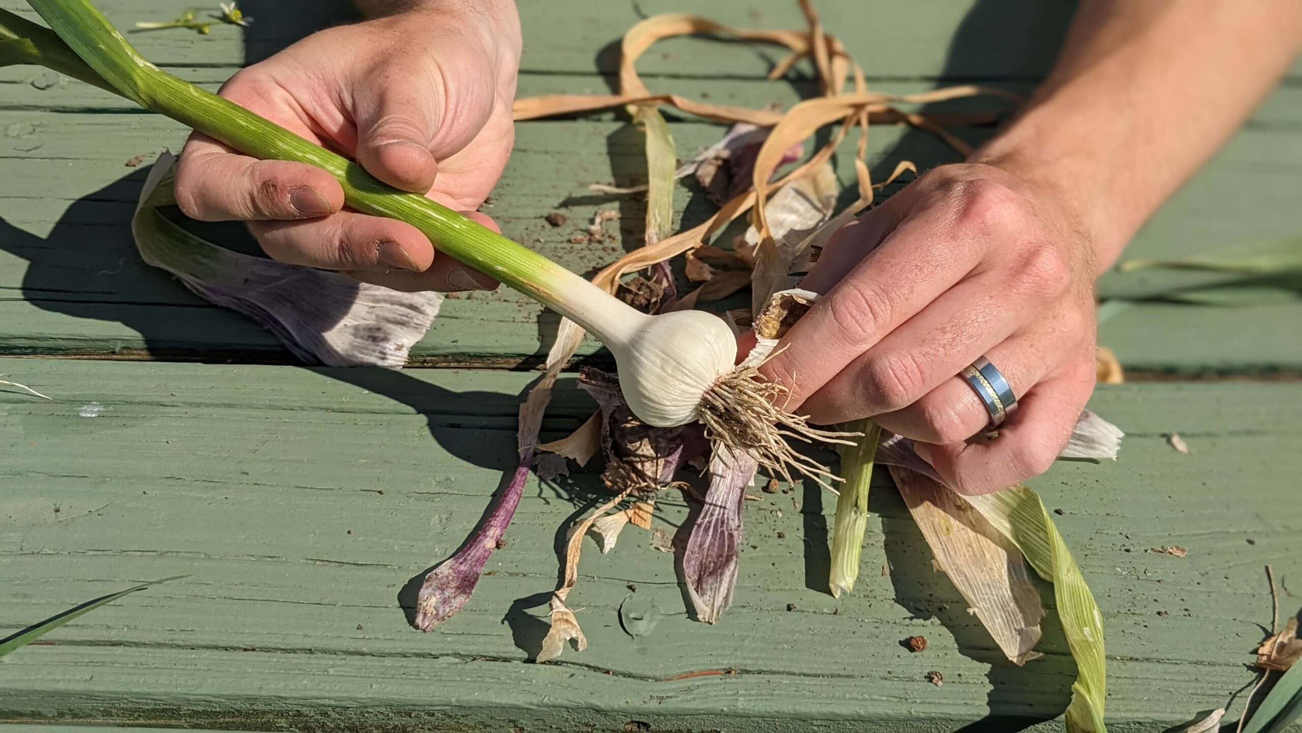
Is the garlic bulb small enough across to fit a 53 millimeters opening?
Yep
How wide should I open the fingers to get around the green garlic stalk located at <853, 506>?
10 millimeters
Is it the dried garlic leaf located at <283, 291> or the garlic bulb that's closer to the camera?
The garlic bulb
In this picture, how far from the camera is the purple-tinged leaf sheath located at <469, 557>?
264 millimeters
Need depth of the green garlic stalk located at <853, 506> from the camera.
278 millimeters
